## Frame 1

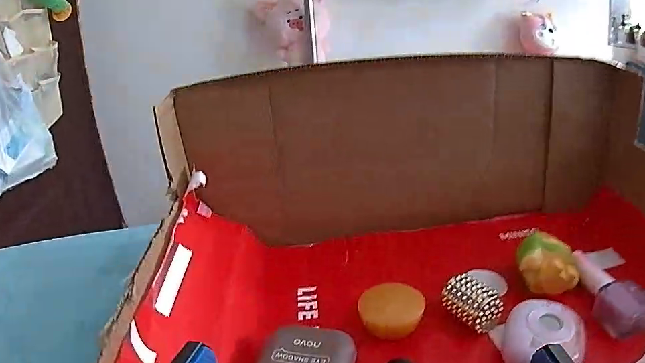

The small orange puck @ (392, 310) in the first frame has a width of 0.037 metres.
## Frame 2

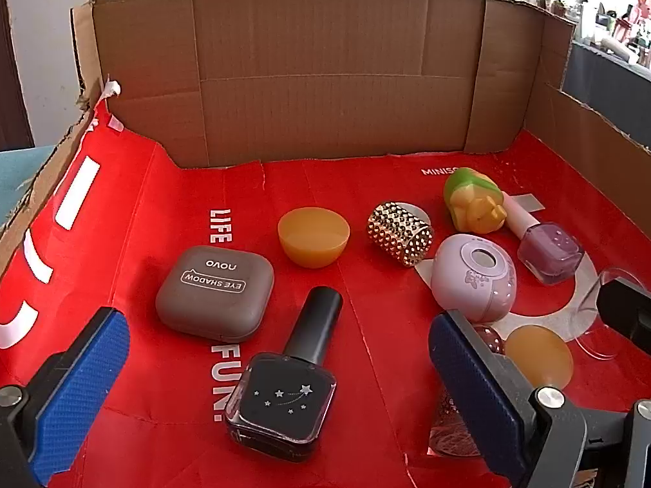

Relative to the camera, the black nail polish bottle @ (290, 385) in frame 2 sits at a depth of 0.129 metres.
